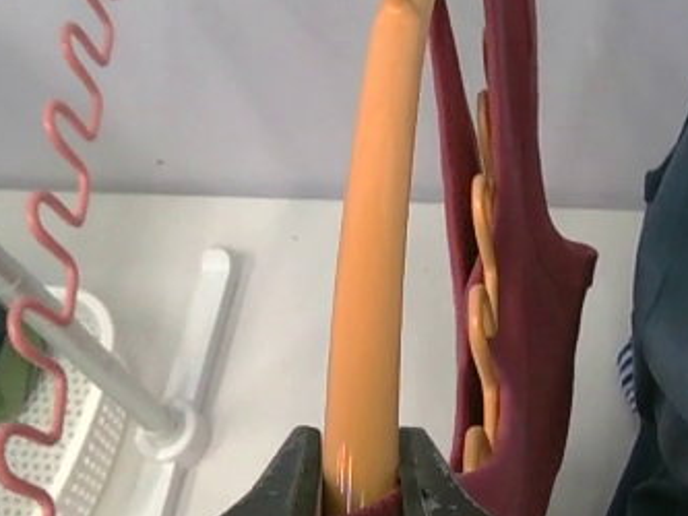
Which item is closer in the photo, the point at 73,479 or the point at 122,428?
the point at 73,479

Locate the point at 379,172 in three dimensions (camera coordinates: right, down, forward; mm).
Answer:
(6, -14, 132)

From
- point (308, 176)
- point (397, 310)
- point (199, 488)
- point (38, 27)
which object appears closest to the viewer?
point (397, 310)

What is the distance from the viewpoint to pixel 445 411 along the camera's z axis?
64.1cm

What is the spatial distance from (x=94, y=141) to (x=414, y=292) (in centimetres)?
37.3

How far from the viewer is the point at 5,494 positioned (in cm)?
70.8

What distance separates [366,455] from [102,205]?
2.724 ft

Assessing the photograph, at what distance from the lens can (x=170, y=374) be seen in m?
0.713

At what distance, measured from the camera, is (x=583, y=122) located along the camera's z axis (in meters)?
0.654

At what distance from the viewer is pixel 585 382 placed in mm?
621

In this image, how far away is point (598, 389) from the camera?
615 mm

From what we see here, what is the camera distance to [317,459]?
4.76 inches

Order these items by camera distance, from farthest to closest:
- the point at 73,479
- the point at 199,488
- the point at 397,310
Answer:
1. the point at 199,488
2. the point at 73,479
3. the point at 397,310

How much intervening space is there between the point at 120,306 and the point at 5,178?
0.864 feet

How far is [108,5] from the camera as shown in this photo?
685mm

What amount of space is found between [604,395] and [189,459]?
0.341 metres

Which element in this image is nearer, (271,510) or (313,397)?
(271,510)

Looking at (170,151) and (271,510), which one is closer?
(271,510)

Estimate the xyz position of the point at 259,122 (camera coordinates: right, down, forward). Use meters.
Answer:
(-0.076, -0.122, 0.757)

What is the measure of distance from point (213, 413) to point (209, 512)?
90mm

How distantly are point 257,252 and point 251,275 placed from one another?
2.6cm

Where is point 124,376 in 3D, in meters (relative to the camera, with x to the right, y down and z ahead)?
(-0.161, 0.088, 0.598)

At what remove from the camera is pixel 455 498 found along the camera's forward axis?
0.103 metres
